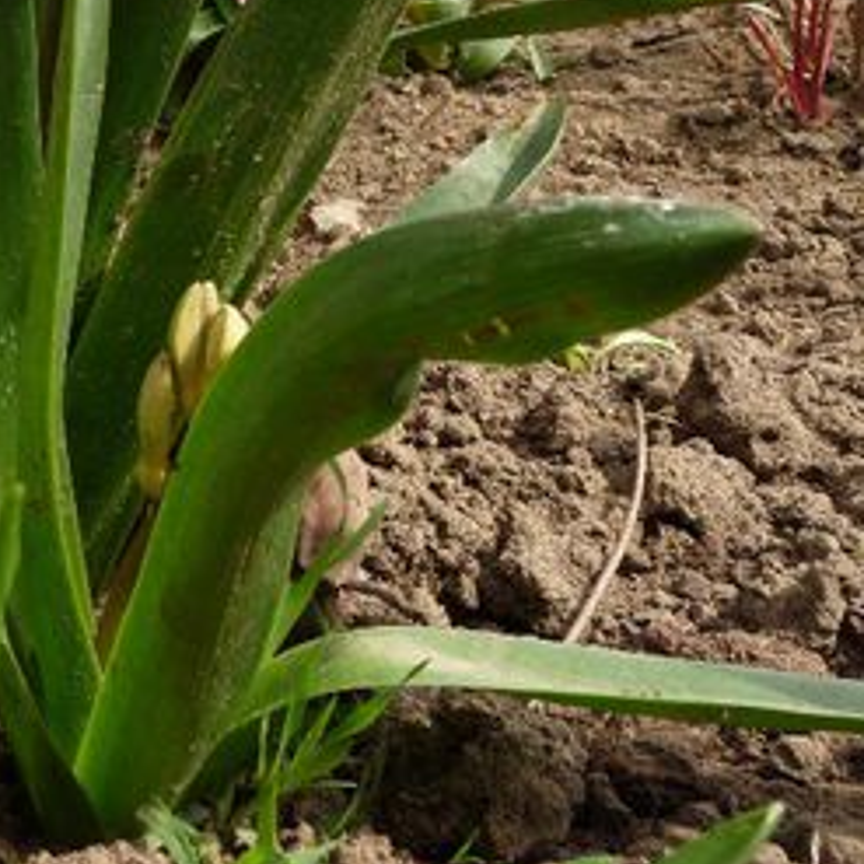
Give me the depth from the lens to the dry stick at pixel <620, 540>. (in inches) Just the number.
27.8
